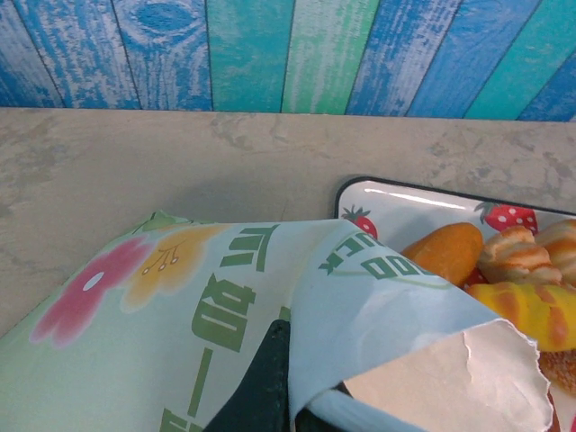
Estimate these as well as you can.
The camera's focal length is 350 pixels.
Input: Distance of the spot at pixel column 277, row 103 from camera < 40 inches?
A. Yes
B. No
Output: A
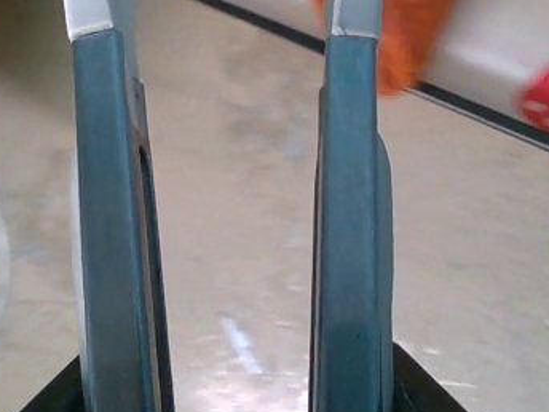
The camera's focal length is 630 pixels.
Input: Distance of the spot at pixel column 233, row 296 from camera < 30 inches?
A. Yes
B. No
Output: A
